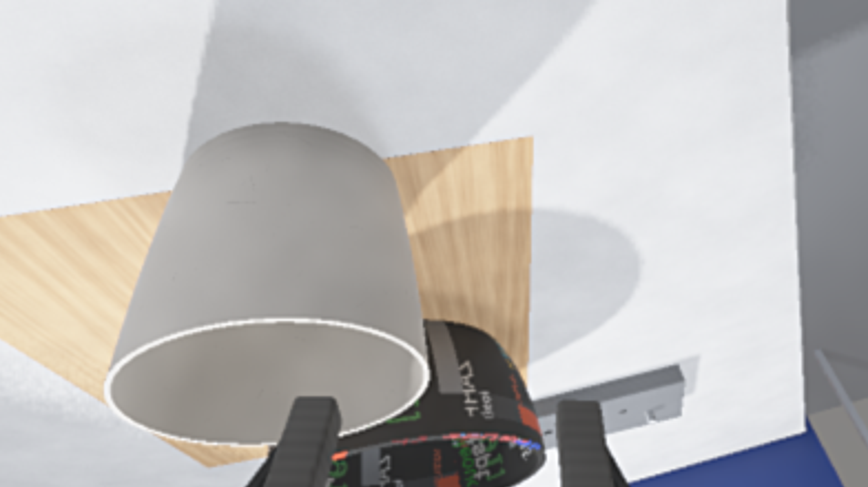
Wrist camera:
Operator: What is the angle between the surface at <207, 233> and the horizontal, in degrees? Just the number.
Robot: 87
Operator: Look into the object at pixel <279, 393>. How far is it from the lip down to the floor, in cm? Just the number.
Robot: 7
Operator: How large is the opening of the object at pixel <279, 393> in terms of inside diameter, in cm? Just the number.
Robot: 9
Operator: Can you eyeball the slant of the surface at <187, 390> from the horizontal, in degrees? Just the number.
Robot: 89
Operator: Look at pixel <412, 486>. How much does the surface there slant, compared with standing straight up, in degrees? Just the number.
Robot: 2
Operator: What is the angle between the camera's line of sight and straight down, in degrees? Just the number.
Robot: 54
